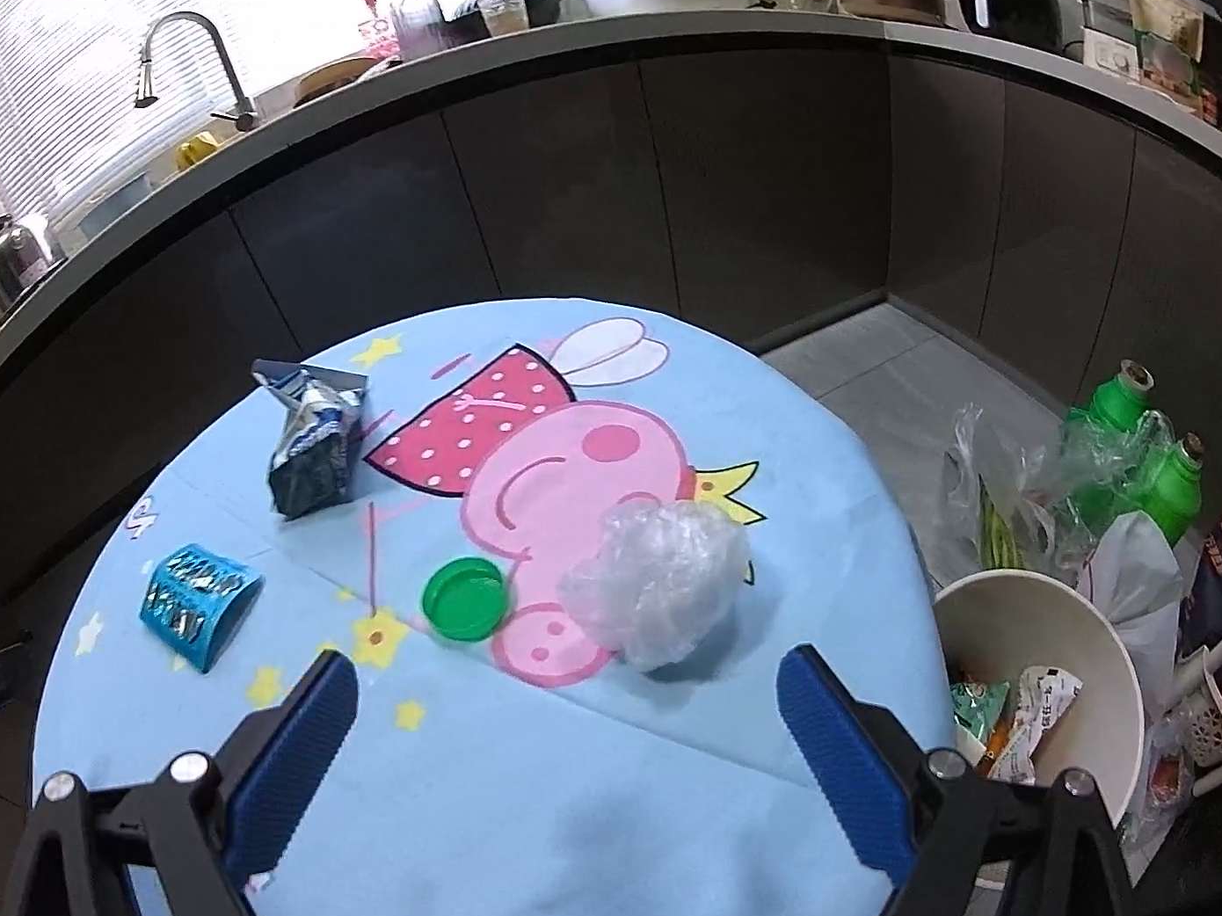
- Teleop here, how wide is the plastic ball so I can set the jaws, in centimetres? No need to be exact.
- 5 cm
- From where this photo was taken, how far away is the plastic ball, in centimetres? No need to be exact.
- 17 cm
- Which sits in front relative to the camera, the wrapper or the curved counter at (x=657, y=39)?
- the wrapper
